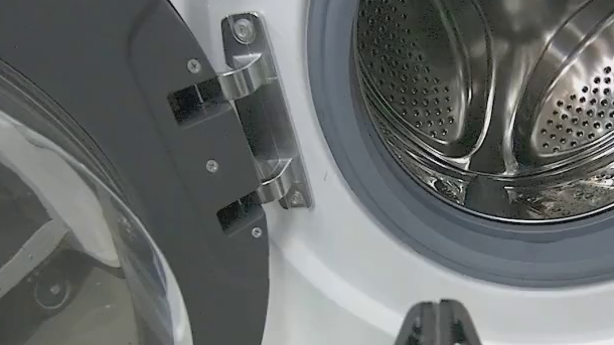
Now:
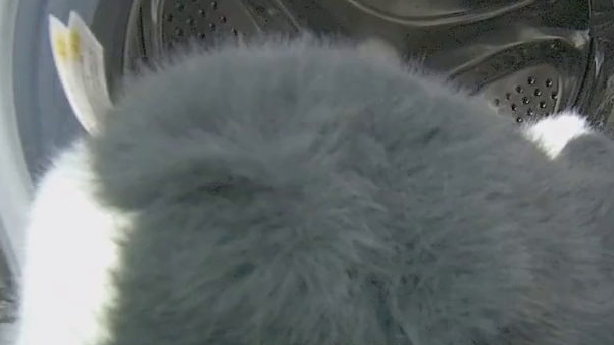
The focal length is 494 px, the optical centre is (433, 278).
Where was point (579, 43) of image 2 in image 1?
out of view
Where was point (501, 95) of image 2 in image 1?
out of view
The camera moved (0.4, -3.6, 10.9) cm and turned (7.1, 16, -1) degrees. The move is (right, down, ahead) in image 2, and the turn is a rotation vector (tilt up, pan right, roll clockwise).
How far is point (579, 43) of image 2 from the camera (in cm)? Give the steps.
In image 1: out of view, so can't triangulate
Estimated depth ≈ 56.2 cm
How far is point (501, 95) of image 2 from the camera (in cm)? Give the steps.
In image 1: out of view, so can't triangulate
Estimated depth ≈ 59.0 cm
